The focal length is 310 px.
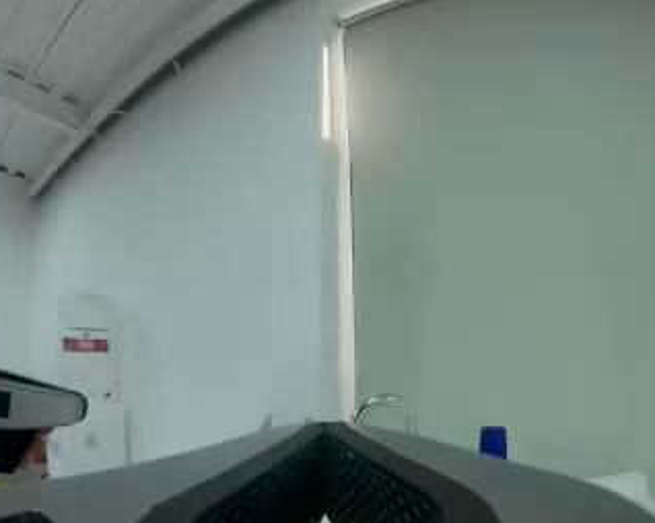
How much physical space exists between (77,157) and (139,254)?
2.106 meters

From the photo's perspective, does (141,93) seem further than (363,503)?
Yes

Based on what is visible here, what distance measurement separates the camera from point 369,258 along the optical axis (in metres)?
0.935

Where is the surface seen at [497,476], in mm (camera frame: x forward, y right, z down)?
(63, 43, 54)

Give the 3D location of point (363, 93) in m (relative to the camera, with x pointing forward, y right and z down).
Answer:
(1.084, 0.134, -0.632)

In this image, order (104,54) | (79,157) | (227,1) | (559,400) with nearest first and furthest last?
(559,400), (227,1), (104,54), (79,157)

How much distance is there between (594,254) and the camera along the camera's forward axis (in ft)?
2.083

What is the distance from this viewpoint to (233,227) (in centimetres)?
105.8

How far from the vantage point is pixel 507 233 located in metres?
0.754

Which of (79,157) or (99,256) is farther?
(79,157)

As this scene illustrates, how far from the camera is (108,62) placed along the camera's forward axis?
1.668m

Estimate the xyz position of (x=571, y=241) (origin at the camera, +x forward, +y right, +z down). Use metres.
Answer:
(0.669, 0.619, -0.052)

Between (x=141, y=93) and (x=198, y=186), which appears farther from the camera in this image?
(x=141, y=93)

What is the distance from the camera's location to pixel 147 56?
1.497m

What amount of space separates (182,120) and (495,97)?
4.685 ft

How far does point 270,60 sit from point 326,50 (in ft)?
0.898

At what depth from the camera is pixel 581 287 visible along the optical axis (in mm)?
637

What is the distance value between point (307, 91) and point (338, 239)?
1.826ft

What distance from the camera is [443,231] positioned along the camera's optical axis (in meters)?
0.841

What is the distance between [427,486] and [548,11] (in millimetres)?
1407

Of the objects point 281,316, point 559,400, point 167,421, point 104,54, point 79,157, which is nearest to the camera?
point 559,400

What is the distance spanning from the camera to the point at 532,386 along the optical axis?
648 mm

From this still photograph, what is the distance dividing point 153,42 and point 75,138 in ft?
4.161
